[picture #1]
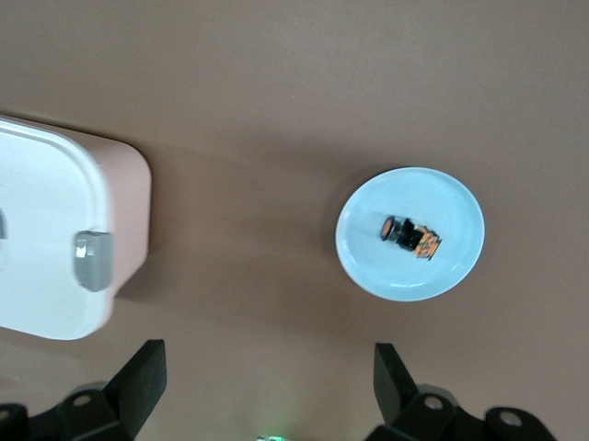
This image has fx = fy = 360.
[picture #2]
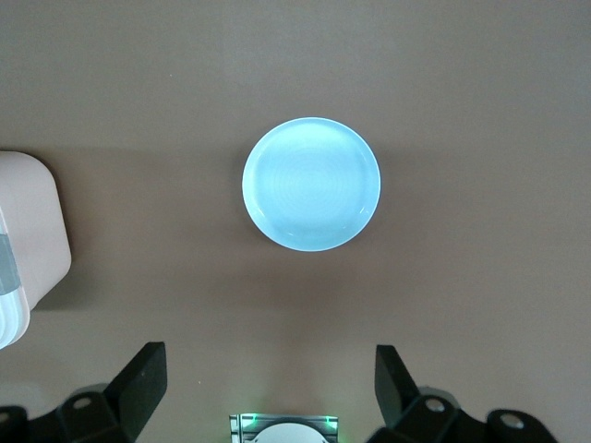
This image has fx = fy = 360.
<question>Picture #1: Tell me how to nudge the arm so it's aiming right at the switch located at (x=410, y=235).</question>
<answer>right by 6 inches, up by 0 inches</answer>
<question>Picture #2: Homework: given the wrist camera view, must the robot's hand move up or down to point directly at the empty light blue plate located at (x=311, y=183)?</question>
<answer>up</answer>
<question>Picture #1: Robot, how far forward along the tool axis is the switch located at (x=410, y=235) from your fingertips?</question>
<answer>about 11 inches</answer>
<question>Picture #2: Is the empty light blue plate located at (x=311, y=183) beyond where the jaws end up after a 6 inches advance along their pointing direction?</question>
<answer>yes</answer>
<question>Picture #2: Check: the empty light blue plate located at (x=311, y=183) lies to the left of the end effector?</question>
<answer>no</answer>
